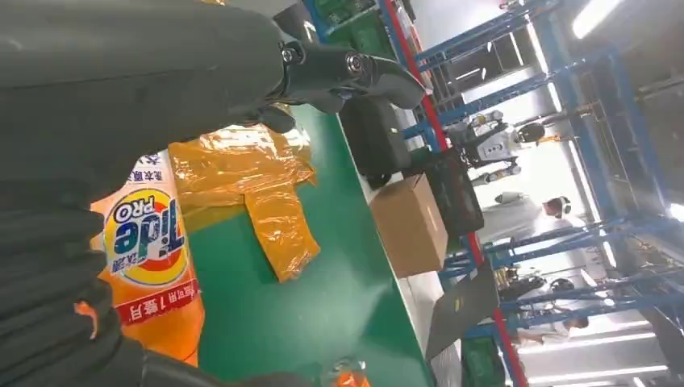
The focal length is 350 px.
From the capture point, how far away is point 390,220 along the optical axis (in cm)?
82.6

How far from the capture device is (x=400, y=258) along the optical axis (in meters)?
0.83

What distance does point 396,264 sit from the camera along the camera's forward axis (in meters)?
0.83

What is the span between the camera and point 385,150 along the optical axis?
33.57 inches

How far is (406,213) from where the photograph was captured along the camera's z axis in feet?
2.67

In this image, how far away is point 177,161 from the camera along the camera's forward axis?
0.34 metres

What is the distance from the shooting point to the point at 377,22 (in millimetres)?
2374
